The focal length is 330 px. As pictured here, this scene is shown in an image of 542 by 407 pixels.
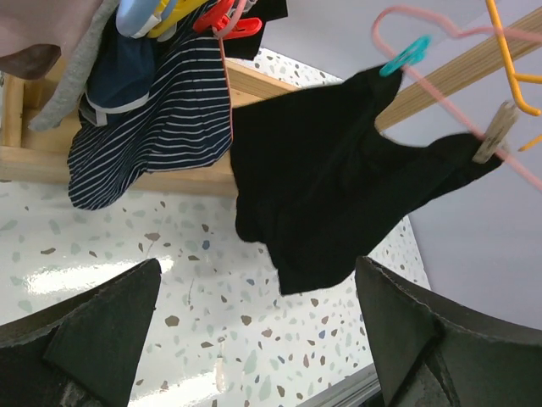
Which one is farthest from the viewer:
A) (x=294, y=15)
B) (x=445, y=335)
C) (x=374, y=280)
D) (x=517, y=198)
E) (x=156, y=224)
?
(x=517, y=198)

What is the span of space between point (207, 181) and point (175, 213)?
0.07m

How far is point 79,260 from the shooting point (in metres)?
0.38

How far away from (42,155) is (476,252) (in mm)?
892

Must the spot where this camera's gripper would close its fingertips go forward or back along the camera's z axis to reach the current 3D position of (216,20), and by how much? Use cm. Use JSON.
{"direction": "forward", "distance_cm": 6.2}

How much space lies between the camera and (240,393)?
0.46 metres

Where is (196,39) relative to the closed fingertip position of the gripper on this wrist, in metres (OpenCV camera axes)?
(-0.046, -0.138, 0.075)

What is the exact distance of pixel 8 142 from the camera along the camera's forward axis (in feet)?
1.09

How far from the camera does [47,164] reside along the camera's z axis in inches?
13.62

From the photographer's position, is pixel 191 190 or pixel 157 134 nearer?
pixel 157 134

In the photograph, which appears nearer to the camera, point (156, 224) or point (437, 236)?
point (156, 224)

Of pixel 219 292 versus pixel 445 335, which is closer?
pixel 445 335

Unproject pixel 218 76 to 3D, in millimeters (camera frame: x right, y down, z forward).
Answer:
(-41, -92, 233)

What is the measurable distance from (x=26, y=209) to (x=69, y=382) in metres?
0.37

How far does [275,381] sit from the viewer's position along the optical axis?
1.633 feet

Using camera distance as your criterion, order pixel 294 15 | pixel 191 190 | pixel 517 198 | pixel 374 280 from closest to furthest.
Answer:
pixel 374 280 < pixel 191 190 < pixel 294 15 < pixel 517 198

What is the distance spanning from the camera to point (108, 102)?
0.23 meters

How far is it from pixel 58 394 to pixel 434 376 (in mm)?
88

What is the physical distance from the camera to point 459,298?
839 mm

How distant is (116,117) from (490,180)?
2.737 ft

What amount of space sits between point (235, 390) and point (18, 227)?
0.34 meters

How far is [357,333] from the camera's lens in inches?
25.39

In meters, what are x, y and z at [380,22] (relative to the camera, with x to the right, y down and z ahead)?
(0.240, -0.423, 0.754)

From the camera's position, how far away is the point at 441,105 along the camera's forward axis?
2.867 ft

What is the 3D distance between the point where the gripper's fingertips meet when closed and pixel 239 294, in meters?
0.38

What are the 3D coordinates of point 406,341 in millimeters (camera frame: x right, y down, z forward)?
(37, 38, 92)

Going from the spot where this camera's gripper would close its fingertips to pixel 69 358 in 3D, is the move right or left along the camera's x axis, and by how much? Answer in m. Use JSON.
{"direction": "left", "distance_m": 0.042}
